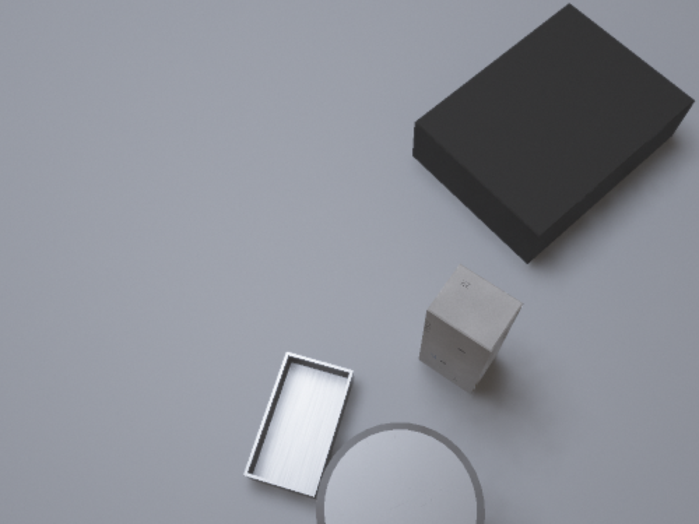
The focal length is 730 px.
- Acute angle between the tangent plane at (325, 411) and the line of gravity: 90 degrees
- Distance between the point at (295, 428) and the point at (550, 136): 24cm
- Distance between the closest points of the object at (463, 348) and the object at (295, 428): 4cm
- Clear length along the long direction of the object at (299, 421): 7cm
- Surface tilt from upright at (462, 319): 90 degrees
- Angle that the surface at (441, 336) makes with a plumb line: 0 degrees
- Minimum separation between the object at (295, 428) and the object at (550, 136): 13cm
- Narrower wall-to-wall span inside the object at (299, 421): 4cm
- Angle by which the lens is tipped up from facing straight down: 23 degrees
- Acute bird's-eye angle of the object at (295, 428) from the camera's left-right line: 73 degrees
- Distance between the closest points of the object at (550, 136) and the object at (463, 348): 6cm
